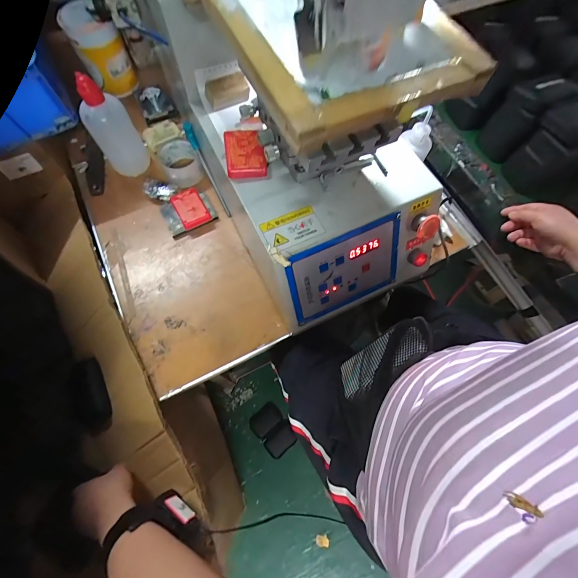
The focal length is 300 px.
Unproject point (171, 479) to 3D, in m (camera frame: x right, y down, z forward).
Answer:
(-0.176, 0.286, 0.450)

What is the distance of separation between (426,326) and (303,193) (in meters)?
0.26

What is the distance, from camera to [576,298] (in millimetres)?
407

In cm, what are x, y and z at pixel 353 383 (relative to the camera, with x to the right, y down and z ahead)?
(9.6, 14.0, 44.6)

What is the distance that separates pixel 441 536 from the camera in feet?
0.53

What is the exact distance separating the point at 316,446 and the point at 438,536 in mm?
312

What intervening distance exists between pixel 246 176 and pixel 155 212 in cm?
28.3

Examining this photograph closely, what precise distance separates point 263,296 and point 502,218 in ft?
1.46

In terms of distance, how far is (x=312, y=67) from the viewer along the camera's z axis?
279 millimetres

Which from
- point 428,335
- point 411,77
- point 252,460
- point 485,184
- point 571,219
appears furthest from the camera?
point 252,460

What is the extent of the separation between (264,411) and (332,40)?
1112mm

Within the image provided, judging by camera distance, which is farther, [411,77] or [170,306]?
[170,306]

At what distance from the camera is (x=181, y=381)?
1.641 ft

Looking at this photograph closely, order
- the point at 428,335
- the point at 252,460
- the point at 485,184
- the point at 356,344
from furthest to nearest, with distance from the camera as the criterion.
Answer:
the point at 356,344, the point at 252,460, the point at 485,184, the point at 428,335

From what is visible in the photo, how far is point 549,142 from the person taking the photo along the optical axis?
0.50 meters

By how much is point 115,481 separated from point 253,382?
29.61 inches

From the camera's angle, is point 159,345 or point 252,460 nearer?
point 159,345

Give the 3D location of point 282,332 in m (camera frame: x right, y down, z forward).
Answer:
(-0.012, 0.077, 0.529)

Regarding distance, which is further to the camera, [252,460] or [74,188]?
[252,460]

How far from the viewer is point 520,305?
0.68m

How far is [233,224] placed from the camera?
603mm

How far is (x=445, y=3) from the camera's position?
1.916 feet

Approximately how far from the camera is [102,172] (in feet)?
2.11
